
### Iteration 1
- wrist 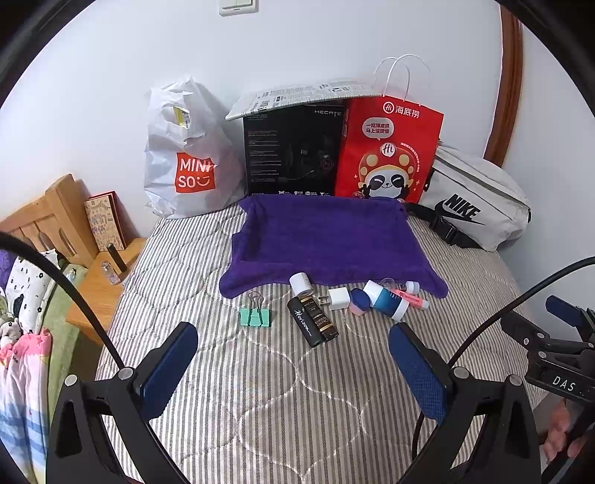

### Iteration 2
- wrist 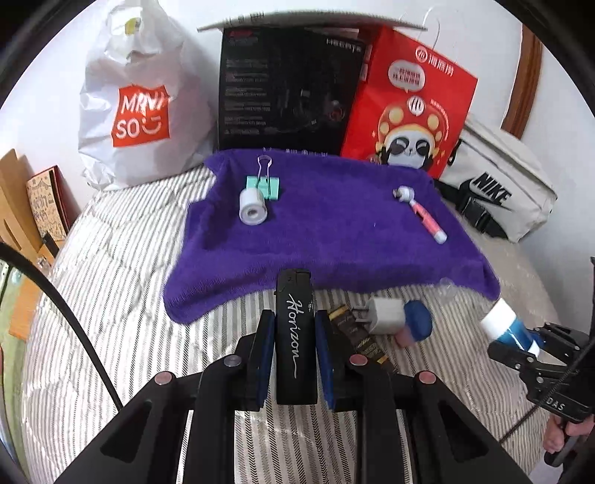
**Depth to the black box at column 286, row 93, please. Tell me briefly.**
Roughly 10.8 inches from the viewpoint.

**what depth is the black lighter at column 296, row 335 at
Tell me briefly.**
Roughly 4.3 inches.

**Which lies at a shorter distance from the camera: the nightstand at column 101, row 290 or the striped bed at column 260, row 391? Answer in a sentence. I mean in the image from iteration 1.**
The closer one is the striped bed.

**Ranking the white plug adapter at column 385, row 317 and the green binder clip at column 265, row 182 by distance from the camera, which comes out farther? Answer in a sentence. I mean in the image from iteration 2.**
The green binder clip is farther.

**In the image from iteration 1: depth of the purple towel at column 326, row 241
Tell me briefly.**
Looks like 17.2 inches.

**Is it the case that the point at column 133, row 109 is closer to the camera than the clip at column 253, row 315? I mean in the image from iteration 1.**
Nope

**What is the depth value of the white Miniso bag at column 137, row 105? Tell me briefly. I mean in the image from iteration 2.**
Maybe 7.2 inches.

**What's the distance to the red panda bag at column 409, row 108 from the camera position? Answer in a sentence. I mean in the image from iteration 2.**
It's about 11.1 inches away.

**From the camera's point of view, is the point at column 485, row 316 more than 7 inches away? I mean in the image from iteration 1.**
Yep

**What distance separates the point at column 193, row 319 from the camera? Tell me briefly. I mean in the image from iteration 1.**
Roughly 12.4 inches.

